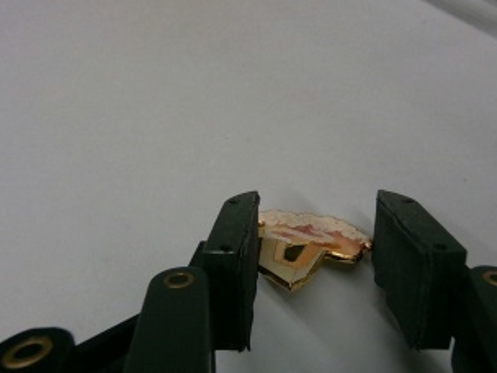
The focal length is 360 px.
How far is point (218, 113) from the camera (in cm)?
14.9
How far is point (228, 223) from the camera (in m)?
0.082
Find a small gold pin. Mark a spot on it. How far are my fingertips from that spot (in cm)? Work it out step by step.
Where the fingertips would meet: pixel (315, 216), depth ≈ 11.2 cm
Small gold pin: pixel (306, 239), depth ≈ 9.4 cm
Ahead = object depth - fingertip depth = 9.4 - 11.2 = -1.8 cm
Right of the fingertips ≈ -0.4 cm
Down from the fingertips ≈ 0.5 cm
Straight-line distance = sqrt(ahead^2 + right^2 + down^2) = sqrt((-1.8)^2 + (-0.4)^2 + 0.5^2) = 1.9 cm
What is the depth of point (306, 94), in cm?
14.8
